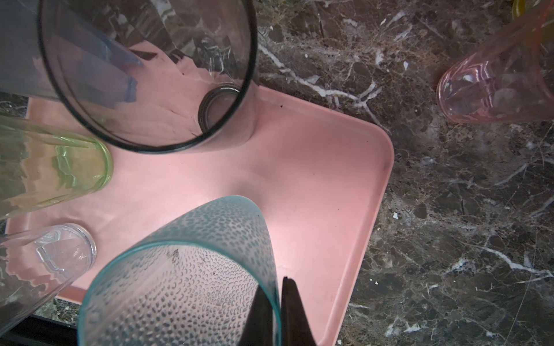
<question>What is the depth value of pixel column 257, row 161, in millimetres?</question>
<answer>The z-distance from the camera to pixel column 257, row 161 is 217 millimetres.</answer>
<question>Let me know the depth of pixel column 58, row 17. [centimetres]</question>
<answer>From where the picture was taken, pixel column 58, row 17 is about 7.5 centimetres away.</answer>
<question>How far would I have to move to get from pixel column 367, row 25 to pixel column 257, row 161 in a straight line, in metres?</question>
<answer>The distance separating pixel column 367, row 25 and pixel column 257, row 161 is roughly 0.182 metres.</answer>
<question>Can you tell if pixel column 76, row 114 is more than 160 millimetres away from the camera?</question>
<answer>No.</answer>
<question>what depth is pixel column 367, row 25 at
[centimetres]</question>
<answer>Pixel column 367, row 25 appears at a camera distance of 21.0 centimetres.</answer>
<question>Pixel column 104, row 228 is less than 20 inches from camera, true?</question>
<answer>Yes.</answer>
